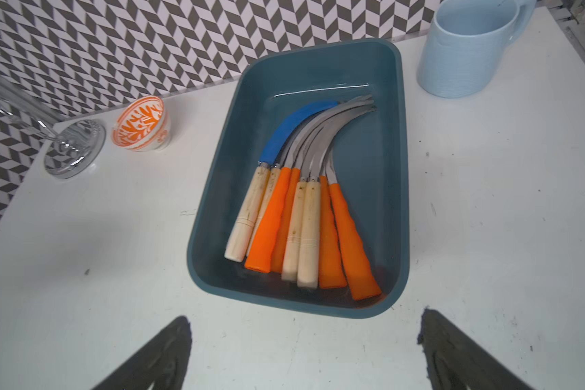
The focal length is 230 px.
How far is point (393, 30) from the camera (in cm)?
42.8
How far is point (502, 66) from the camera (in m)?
0.340
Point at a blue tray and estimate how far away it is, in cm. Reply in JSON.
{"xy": [340, 71], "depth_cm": 37.5}
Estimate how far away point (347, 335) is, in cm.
25.8
